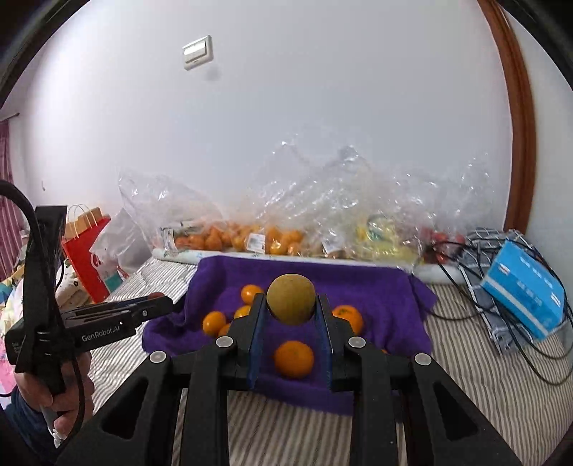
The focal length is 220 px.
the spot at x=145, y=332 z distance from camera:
24 centimetres
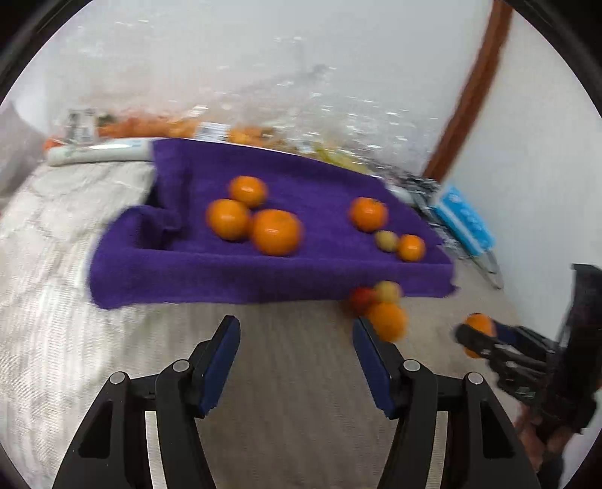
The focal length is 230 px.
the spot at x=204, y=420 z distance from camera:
10 centimetres
